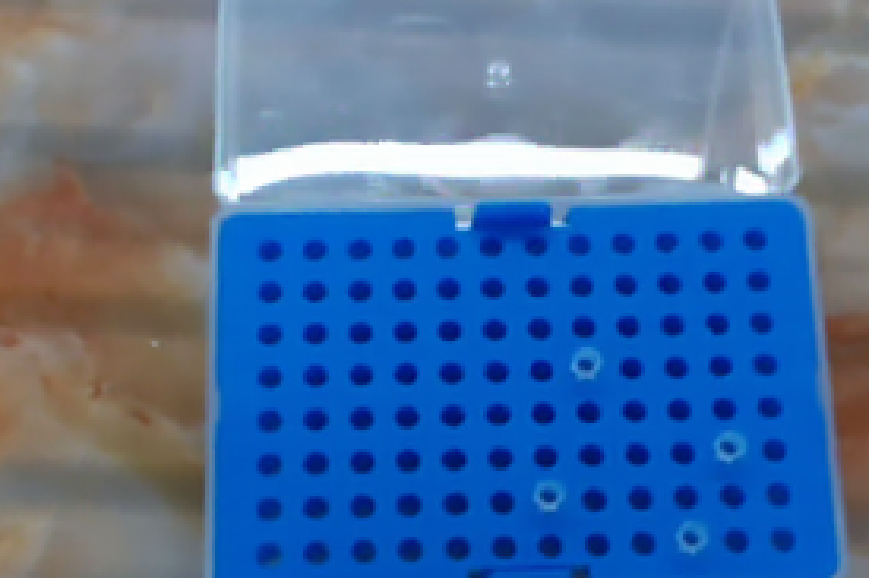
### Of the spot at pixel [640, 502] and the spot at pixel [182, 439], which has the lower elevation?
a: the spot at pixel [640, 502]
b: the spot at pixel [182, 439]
b

